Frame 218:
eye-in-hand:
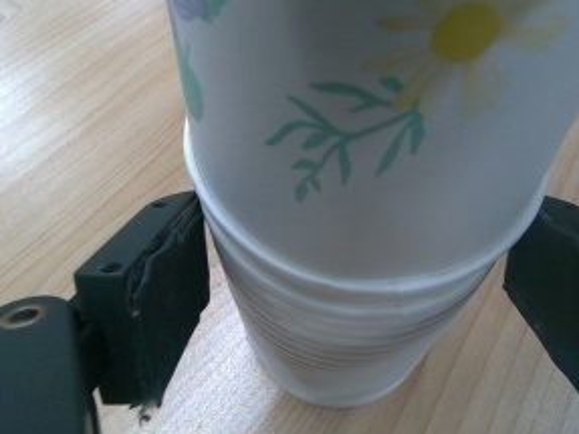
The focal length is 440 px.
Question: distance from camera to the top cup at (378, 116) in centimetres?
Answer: 4.9

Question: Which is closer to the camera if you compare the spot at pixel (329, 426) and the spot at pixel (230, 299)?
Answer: spot at pixel (329, 426)

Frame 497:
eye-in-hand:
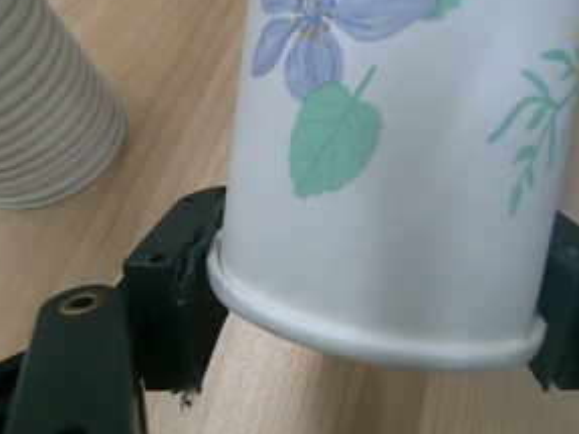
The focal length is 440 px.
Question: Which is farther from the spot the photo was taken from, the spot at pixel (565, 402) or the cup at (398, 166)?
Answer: spot at pixel (565, 402)

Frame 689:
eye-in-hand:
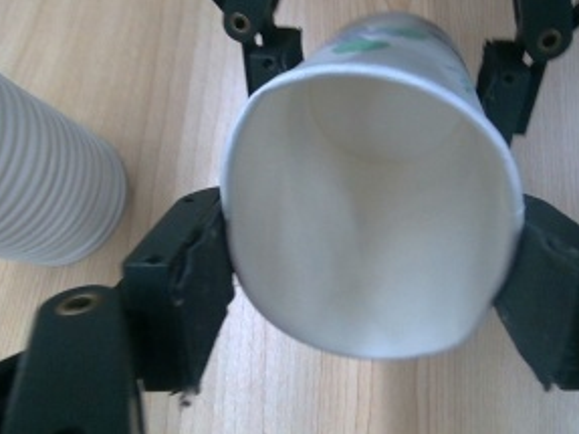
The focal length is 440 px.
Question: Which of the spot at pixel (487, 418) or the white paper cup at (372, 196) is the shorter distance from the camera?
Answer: white paper cup at (372, 196)

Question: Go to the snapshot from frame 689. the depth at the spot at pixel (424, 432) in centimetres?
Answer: 17.4

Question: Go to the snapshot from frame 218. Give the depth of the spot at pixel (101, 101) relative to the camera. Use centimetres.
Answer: 25.1

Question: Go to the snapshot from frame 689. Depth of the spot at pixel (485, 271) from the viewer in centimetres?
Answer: 8.8

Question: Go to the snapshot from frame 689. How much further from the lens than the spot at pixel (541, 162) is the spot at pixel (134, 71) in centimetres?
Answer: 6.0

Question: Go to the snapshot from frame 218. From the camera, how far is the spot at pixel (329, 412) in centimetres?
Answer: 16.0

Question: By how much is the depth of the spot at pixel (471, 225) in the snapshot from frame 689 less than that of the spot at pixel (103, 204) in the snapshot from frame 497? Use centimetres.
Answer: 9.4

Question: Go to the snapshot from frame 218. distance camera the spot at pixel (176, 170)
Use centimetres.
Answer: 22.3

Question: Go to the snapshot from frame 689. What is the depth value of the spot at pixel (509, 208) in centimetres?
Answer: 8.2

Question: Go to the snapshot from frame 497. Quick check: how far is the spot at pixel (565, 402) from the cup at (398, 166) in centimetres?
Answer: 12.3

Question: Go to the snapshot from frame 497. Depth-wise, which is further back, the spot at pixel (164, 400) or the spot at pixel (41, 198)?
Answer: spot at pixel (41, 198)

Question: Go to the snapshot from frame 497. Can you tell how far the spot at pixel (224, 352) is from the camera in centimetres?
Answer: 15.1

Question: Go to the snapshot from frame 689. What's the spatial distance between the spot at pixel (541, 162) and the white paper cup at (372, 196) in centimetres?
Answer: 11.7

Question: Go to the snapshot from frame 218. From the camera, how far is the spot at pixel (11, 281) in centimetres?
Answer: 19.4

